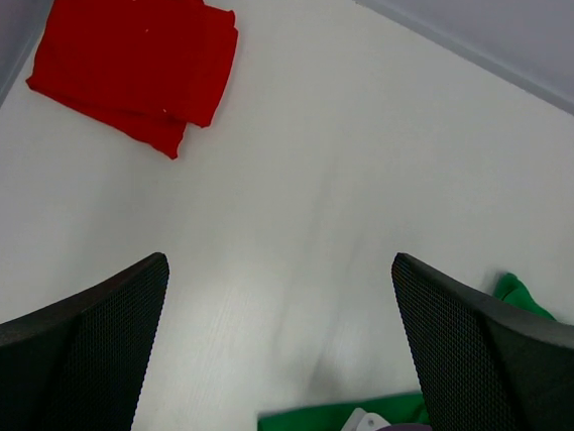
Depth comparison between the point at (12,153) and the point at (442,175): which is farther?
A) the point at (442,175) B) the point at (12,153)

A

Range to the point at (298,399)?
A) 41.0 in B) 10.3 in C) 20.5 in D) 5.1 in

C

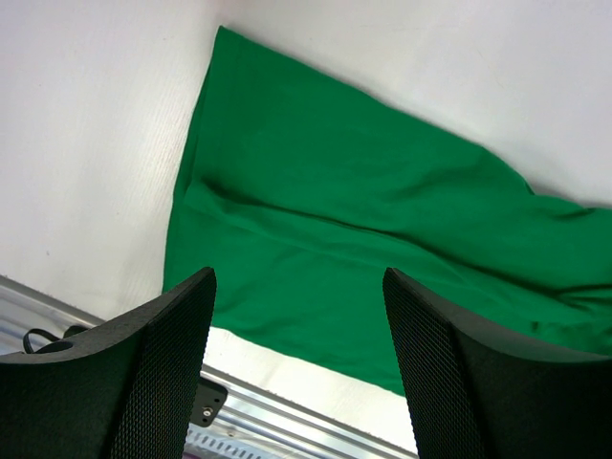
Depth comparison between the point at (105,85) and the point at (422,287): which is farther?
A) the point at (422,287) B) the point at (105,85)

B

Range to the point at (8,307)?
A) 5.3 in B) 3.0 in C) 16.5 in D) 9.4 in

C

